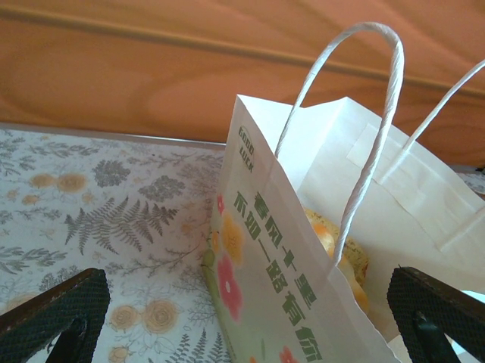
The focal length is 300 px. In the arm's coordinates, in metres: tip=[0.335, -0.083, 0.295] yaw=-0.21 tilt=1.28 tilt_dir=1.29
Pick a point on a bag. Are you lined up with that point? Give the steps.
Bag: at (286, 308)
Where the gripper would land if lowered straight down: below the picture
Error right in the picture ≈ 0.052 m
Error up in the picture ≈ 0.038 m
Picture right, in the arm's axes = (cos(yaw), sin(yaw)) = (cos(-0.21), sin(-0.21)) = (0.978, -0.208)
Picture up, in the arm's axes = (-sin(yaw), cos(yaw)) = (0.208, 0.978)
Move = error right × picture right + error up × picture up = 0.052 × (0.978, -0.208) + 0.038 × (0.208, 0.978) = (0.059, 0.026) m
Goal = tip + move = (0.335, -0.083) + (0.059, 0.026) = (0.394, -0.057) m
Length of the move = √(0.059² + 0.026²) = 0.064 m
Lined up (within 0.02 m)? 0.064 ≥ 0.02, so no
